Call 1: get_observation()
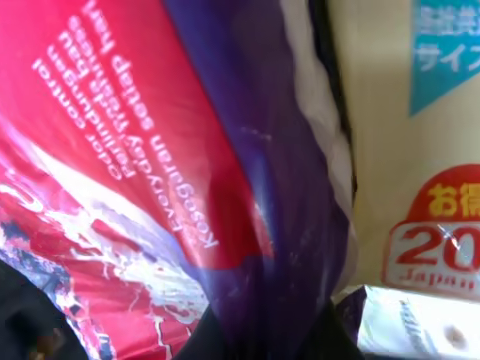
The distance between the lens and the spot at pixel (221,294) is 7.5 centimetres.
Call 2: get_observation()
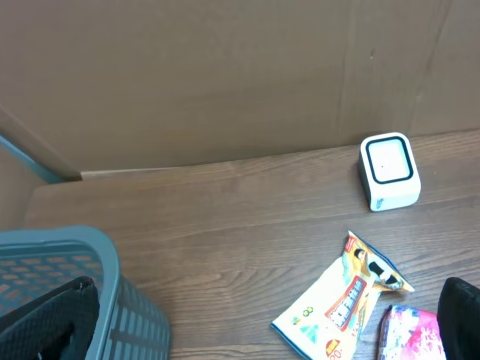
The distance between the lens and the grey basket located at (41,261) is 43.1 centimetres.
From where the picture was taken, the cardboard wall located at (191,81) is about 58.3 centimetres away.
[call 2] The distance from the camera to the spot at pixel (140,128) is 70.3 centimetres.
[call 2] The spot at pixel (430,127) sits 65.4 centimetres from the camera.
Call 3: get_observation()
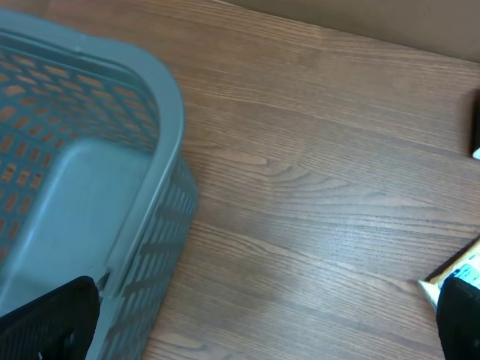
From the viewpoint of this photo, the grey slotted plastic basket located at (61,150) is 50.7 centimetres away.
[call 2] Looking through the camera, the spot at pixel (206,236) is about 66.2 centimetres away.
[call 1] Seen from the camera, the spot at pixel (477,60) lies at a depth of 11.1 centimetres.
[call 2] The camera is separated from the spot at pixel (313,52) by 51.2 centimetres.
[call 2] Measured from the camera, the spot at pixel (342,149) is 70.1 centimetres away.
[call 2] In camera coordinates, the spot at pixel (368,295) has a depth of 48.7 centimetres.
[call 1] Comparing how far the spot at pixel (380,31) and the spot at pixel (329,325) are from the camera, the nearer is the spot at pixel (329,325).
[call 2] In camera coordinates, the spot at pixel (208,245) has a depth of 65.0 centimetres.
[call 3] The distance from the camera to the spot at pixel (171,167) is 23.1 centimetres.
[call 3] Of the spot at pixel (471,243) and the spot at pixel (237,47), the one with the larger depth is the spot at pixel (237,47).
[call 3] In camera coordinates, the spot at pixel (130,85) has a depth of 27.5 centimetres.
